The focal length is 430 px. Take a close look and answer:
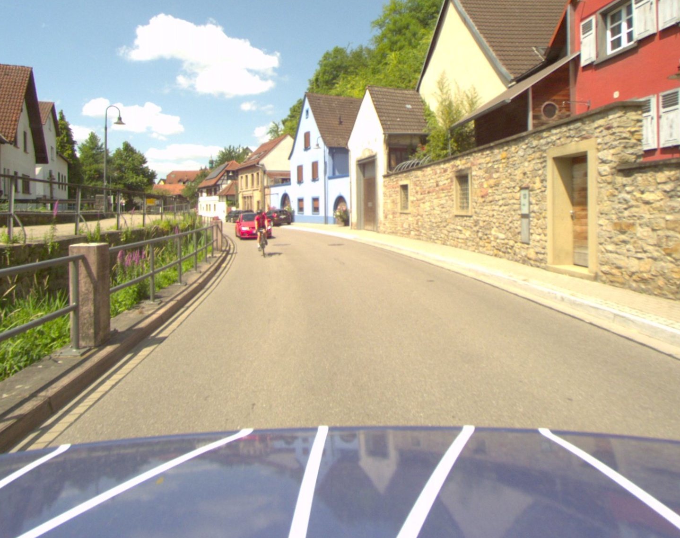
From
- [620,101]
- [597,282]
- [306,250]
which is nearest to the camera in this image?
[597,282]

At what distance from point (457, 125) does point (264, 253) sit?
7958mm

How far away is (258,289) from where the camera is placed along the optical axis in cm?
915

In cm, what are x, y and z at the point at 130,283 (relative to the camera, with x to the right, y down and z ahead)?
(-336, 22, 685)

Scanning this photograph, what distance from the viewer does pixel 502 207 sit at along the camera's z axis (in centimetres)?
1061

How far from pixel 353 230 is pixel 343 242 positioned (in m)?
7.18

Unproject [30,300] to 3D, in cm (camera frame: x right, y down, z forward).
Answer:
(-420, 42, 576)

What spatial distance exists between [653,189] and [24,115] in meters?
31.8

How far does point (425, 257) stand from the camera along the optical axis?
12713 mm

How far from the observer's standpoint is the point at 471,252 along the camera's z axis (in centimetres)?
1265

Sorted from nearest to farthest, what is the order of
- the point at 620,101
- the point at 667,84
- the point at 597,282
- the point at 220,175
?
the point at 597,282, the point at 667,84, the point at 620,101, the point at 220,175

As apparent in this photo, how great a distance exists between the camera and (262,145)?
58.9 meters

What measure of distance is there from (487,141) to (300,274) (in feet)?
24.9

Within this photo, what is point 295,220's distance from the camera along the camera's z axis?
1654 inches

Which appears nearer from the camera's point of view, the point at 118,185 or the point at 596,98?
the point at 596,98

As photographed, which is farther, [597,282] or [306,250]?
[306,250]

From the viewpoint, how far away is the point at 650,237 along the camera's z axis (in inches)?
247

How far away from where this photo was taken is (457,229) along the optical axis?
13.7m

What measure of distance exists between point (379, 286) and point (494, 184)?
171 inches

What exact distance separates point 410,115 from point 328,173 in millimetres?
13688

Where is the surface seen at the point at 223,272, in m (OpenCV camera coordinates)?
(-3.26, 0.07, 11.91)

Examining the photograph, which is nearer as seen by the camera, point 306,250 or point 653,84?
point 653,84

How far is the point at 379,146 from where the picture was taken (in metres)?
21.9
